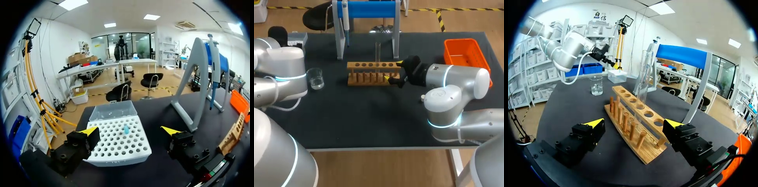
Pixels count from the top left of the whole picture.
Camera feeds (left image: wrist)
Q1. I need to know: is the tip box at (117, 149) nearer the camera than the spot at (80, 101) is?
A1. Yes.

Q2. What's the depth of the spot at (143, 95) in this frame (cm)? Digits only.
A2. 185.1

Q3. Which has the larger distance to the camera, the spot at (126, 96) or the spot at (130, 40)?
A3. spot at (130, 40)

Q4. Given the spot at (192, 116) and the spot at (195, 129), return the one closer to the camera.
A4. spot at (195, 129)

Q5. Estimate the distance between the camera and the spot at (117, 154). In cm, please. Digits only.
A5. 12.5

